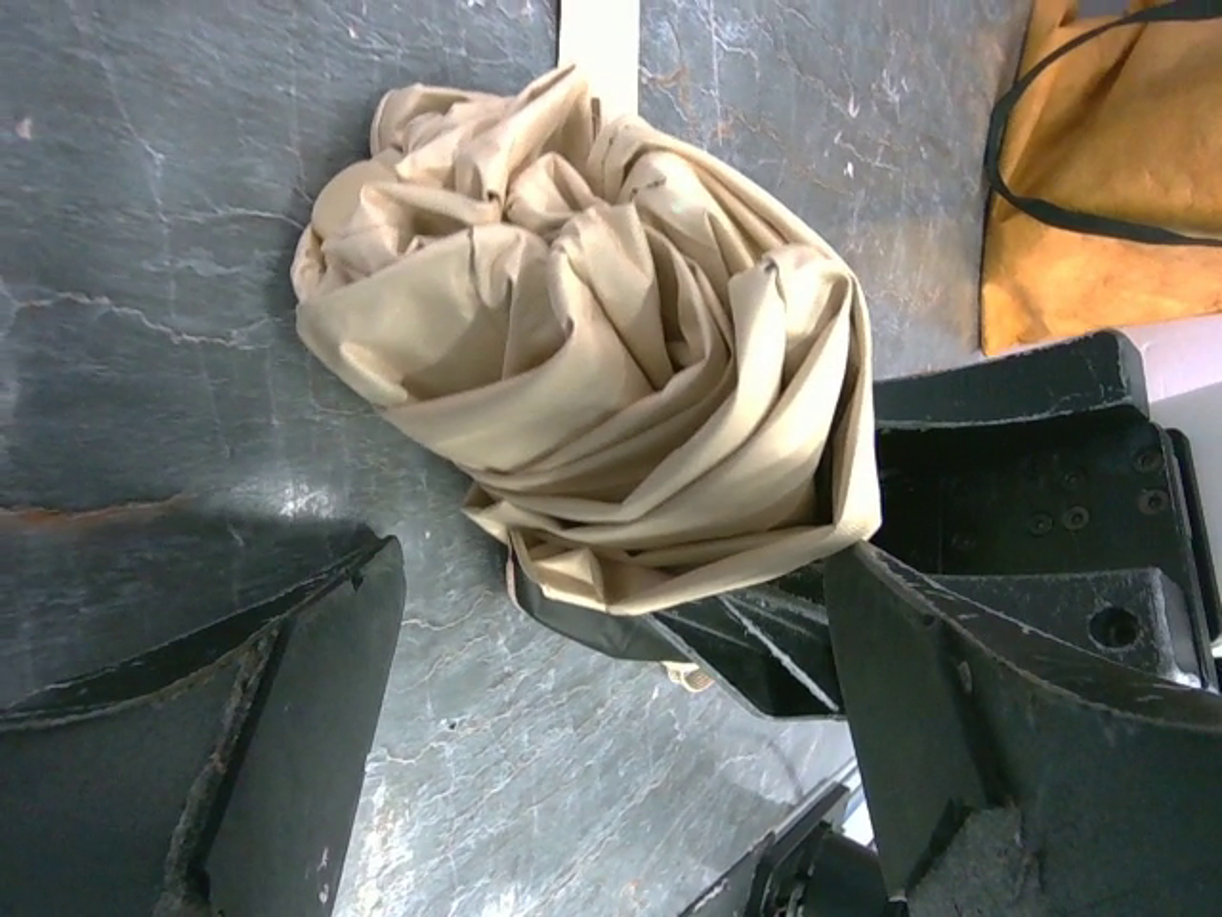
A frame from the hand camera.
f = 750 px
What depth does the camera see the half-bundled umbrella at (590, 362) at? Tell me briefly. Along the camera's viewing axis, the half-bundled umbrella at (590, 362) is 10.6 centimeters out.
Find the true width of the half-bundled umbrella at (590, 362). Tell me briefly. The half-bundled umbrella at (590, 362) has a width of 6.5 centimeters.
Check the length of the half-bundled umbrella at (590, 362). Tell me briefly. Measured along its longest side, the half-bundled umbrella at (590, 362) is about 10.4 centimeters.
